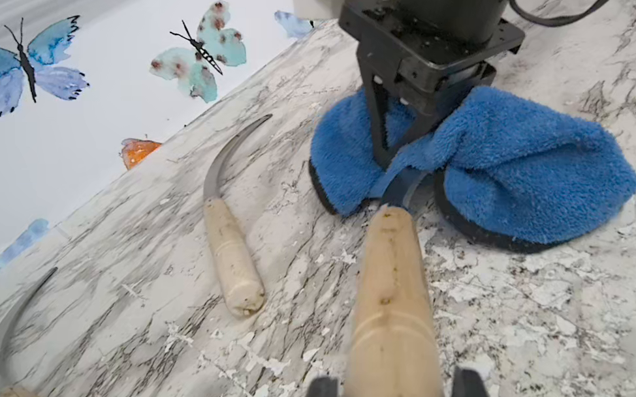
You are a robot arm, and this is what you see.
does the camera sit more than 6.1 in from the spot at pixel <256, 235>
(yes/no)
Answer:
Yes.
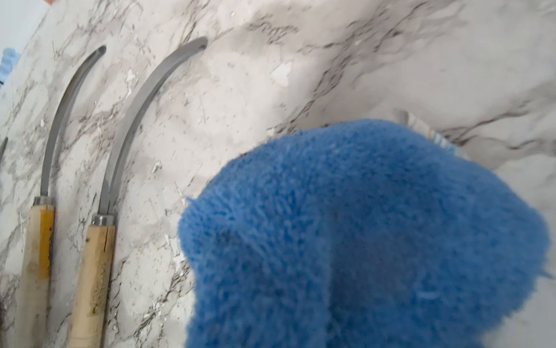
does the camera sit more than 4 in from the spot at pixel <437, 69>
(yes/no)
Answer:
Yes.
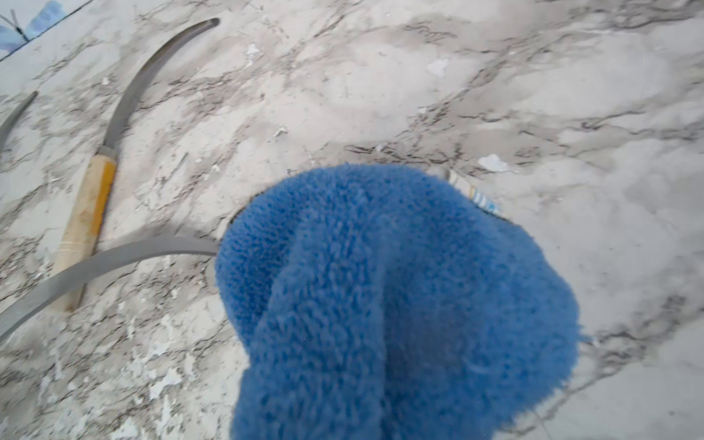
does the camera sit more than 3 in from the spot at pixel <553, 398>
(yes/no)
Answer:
Yes.
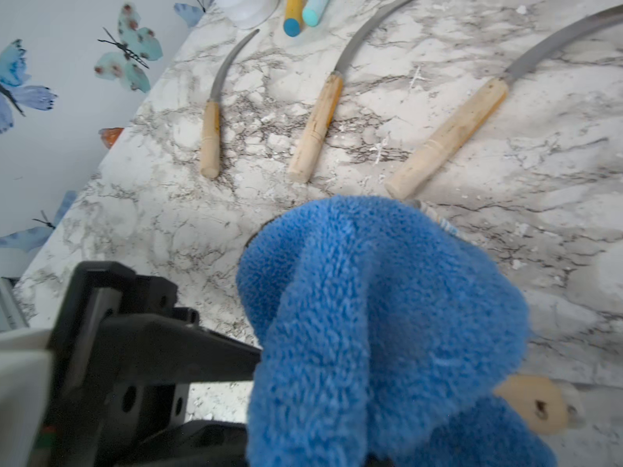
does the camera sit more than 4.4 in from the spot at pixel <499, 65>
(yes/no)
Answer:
Yes.
